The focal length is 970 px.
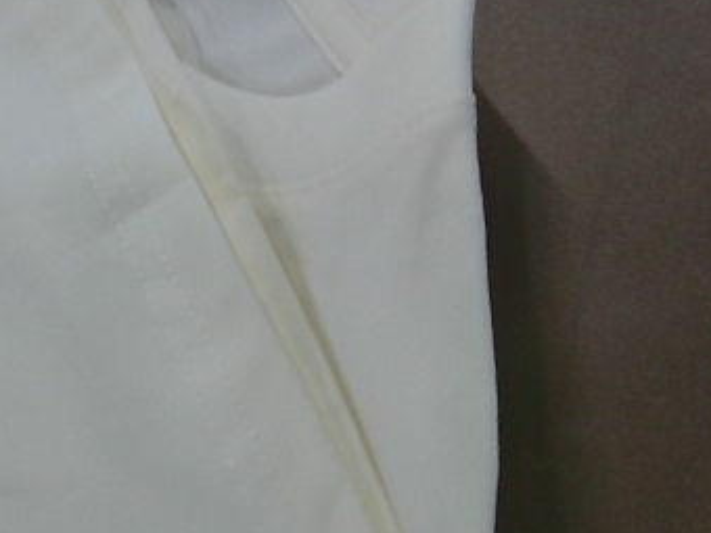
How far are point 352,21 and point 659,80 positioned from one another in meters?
0.070

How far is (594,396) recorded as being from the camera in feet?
0.652

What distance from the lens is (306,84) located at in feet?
0.737

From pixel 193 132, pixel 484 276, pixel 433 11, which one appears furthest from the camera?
pixel 193 132

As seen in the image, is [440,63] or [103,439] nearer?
[440,63]

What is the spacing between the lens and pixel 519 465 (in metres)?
0.203

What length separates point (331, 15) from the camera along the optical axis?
224 mm

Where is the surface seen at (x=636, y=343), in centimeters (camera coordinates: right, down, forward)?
(5.7, 1.6, 19.7)

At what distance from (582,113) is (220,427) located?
0.350 feet

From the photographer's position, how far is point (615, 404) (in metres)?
0.197

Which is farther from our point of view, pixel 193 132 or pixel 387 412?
pixel 193 132

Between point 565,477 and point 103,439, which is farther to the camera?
point 103,439

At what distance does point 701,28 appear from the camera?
0.197m

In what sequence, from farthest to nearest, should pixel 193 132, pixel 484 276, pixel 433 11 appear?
pixel 193 132 → pixel 433 11 → pixel 484 276

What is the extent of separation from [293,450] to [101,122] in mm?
96

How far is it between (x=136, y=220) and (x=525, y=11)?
10.4 centimetres

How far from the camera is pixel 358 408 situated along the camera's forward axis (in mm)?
200

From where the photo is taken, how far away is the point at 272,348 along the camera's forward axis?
21.9 centimetres

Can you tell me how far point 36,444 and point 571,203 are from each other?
0.144m

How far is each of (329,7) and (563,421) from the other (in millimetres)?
107

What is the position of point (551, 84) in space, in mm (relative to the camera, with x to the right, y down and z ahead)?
(42, -39, 207)

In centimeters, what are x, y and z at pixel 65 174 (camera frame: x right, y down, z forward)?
(-7.3, -2.3, 24.6)

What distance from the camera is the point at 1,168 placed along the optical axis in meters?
0.252
